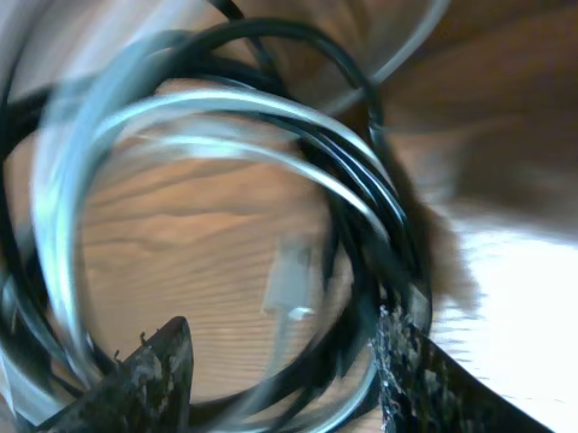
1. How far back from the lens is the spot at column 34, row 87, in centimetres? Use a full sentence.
The estimated depth of the spot at column 34, row 87 from the camera is 26.1 centimetres.
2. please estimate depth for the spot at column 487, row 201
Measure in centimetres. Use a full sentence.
Relative to the camera, the spot at column 487, row 201 sits at a depth of 11.2 centimetres.
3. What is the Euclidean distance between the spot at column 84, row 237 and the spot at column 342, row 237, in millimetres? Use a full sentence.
The actual distance between the spot at column 84, row 237 and the spot at column 342, row 237 is close to 226 millimetres.
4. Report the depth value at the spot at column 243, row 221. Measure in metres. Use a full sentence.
In this image, the depth of the spot at column 243, row 221 is roughly 0.176 metres.
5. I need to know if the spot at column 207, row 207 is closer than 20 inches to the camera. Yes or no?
Yes.
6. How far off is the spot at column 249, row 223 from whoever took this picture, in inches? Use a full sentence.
From where the picture was taken, the spot at column 249, row 223 is about 6.8 inches away.
